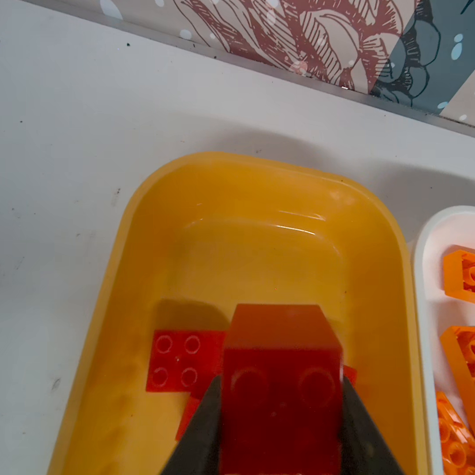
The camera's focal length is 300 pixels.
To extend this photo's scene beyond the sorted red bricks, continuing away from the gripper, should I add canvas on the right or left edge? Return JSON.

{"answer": "left"}

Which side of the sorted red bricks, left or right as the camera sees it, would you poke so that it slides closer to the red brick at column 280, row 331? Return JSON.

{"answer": "left"}

